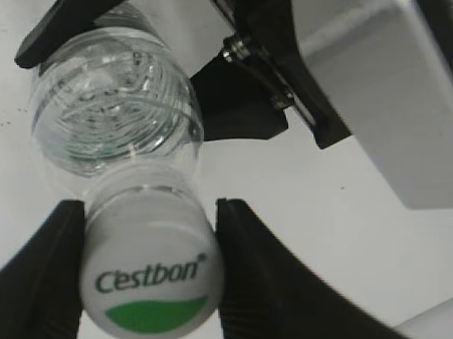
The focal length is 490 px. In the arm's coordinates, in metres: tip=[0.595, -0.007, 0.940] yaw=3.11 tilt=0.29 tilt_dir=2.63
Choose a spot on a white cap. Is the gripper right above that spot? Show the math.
White cap: pixel (151, 278)
Where the gripper would land: (153, 241)
Offset right in the image: about -0.006 m
Offset up in the image: about 0.007 m, after correcting for the viewing angle (in raw pixels, the point is below the landing spot)
Image right, in the arm's axes = (cos(yaw), sin(yaw)) = (cos(3.11), sin(3.11)) = (-1.000, 0.032)
Image up, in the arm's axes = (-sin(yaw), cos(yaw)) = (-0.032, -1.000)
Move = offset right * image right + offset up * image up = -0.006 * (-1.000, 0.032) + 0.007 * (-0.032, -1.000) = (0.006, -0.007) m
Target = tip + move = (0.595, -0.007) + (0.006, -0.007) = (0.601, -0.014) m
Distance to move = sqrt(0.006^2 + (-0.007)^2) = 0.009 m
Lined up (within 0.02 m)? 0.009 < 0.02, so yes
